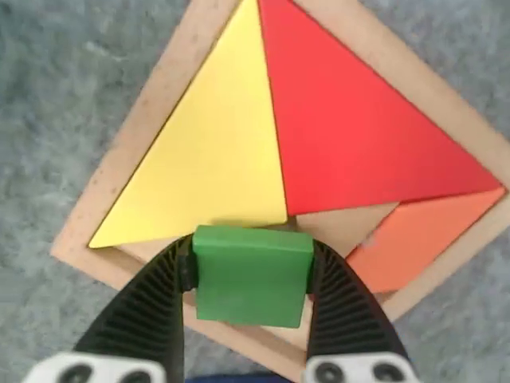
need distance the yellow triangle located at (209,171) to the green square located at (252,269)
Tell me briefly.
Approximately 3.4cm.
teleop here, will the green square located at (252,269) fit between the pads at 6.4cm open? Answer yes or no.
yes
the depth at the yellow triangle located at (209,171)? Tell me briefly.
Roughly 11.7cm.
